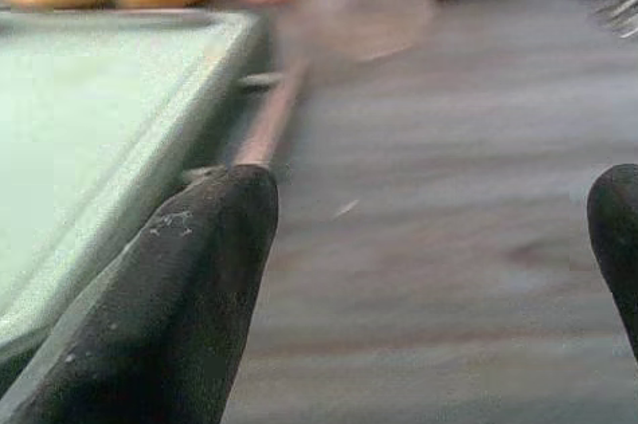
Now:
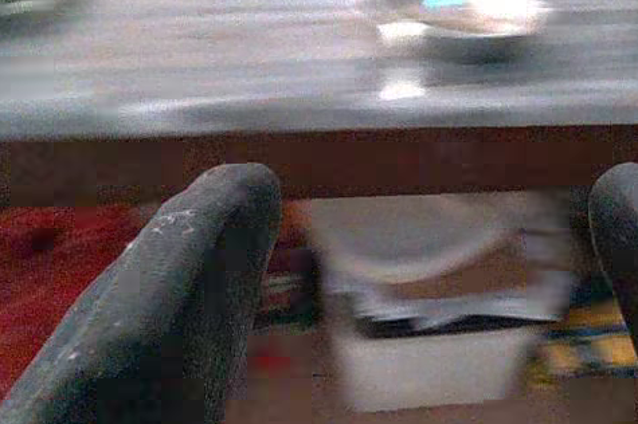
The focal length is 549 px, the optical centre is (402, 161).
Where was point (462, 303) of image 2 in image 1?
out of view
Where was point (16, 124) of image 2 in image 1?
out of view
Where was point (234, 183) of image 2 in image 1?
on the gripper
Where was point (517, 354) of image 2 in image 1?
out of view
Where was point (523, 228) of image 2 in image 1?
out of view
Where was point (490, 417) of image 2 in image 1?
out of view
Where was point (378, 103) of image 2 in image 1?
out of view
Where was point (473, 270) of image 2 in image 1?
out of view
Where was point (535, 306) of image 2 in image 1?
out of view
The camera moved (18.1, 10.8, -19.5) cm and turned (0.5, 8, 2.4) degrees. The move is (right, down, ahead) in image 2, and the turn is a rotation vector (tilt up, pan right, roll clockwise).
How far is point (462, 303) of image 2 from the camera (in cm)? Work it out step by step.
Match in image 1: out of view, so can't triangulate
Depth by eye: about 82.0 cm
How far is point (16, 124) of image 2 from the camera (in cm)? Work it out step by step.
Match in image 1: out of view, so can't triangulate
Depth by eye: about 30.9 cm
